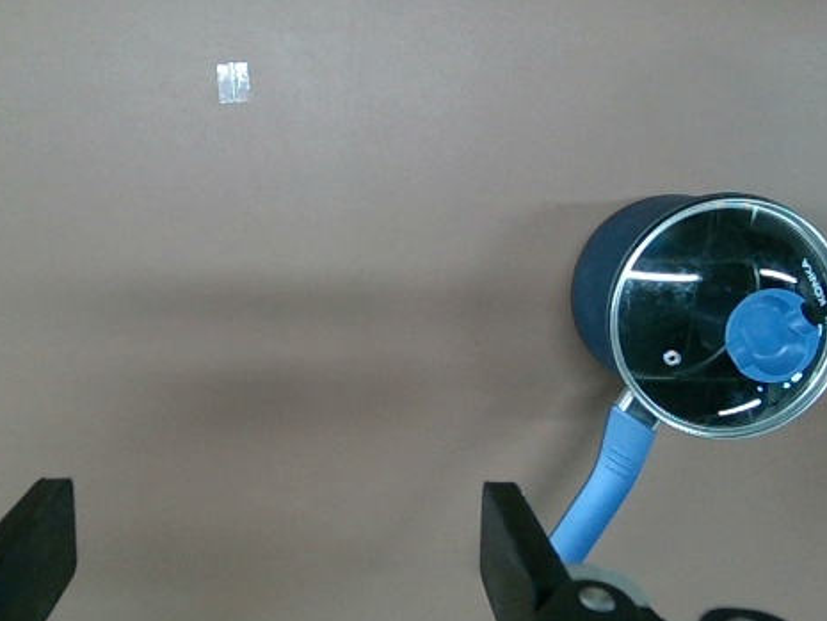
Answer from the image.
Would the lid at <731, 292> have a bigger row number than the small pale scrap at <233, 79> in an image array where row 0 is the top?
Yes.
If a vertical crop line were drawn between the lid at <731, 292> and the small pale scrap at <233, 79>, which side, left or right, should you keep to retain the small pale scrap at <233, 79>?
Left.
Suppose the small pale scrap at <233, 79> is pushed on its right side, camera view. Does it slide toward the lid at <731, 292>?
No.
